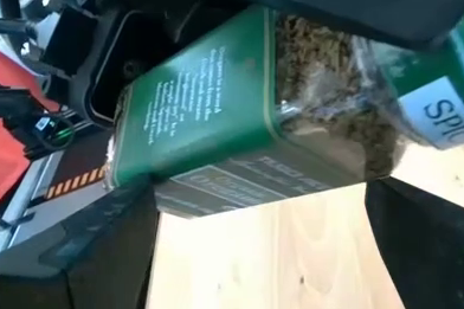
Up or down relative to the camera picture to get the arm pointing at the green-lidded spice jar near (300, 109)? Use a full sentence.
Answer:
In the camera picture, the vertical way to aim at the green-lidded spice jar near (300, 109) is up.
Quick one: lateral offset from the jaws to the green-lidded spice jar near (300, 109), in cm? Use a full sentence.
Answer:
The lateral shift required before the jaws line up with the green-lidded spice jar near (300, 109) is 0.3 cm to the right.
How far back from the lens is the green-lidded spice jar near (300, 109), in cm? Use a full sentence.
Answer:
As far as I can tell, the green-lidded spice jar near (300, 109) is 7.4 cm from the camera.
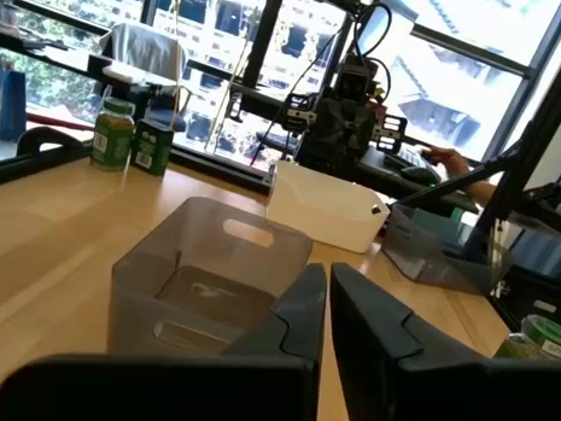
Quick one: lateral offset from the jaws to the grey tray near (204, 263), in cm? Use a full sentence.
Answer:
The lateral shift required before the jaws line up with the grey tray near (204, 263) is 10.9 cm to the left.
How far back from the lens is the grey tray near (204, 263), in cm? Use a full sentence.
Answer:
As far as I can tell, the grey tray near (204, 263) is 44.3 cm from the camera.
